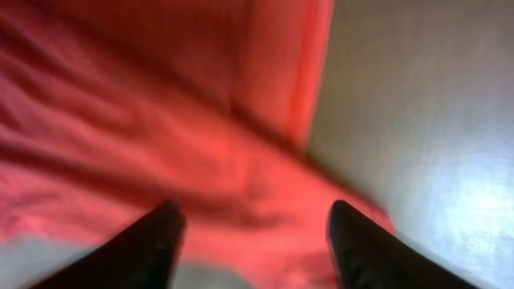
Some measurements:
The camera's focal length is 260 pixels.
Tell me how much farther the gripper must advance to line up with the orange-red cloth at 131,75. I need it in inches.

4.7

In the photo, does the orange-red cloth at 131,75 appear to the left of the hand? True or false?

True

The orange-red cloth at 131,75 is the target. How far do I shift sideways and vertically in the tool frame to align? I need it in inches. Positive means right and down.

-3.5, -1.5

